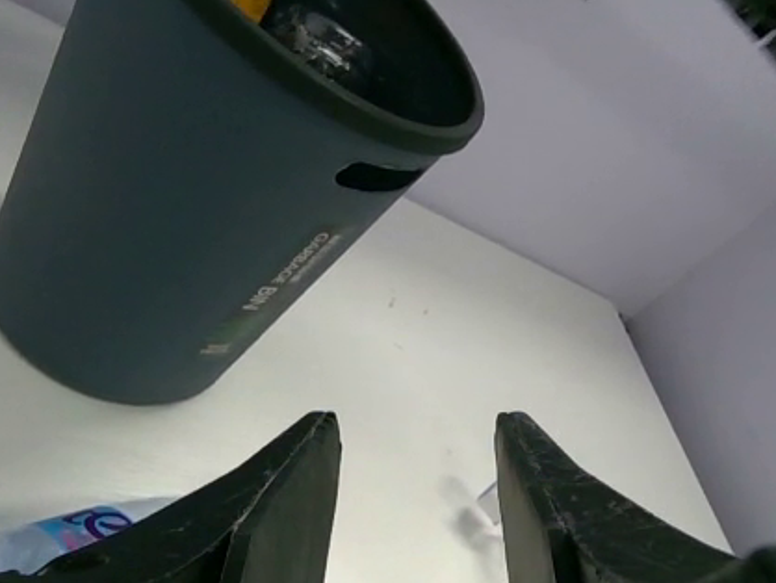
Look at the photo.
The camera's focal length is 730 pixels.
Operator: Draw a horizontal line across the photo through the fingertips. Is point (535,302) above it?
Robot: Yes.
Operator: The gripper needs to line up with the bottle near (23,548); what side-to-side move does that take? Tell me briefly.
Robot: Maybe 160 mm to the left.
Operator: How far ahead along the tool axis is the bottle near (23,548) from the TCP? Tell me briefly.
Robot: 35 mm more.
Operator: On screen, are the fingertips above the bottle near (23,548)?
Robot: Yes.
